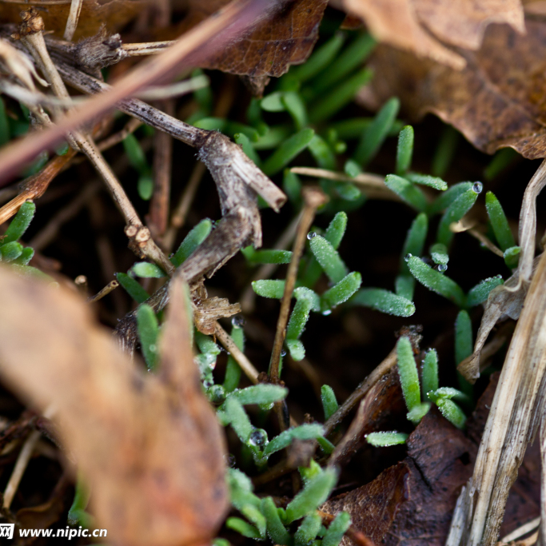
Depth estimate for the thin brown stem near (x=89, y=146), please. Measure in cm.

9 centimetres, roughly.

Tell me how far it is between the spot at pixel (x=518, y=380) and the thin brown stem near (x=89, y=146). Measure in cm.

About 7 centimetres apart.

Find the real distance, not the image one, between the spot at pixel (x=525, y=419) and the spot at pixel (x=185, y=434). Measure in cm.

It comes to 4 centimetres.

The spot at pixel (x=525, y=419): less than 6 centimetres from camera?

no

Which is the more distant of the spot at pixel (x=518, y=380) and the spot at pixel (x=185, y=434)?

It's the spot at pixel (x=518, y=380).

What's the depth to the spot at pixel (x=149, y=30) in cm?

Looks like 11 centimetres.

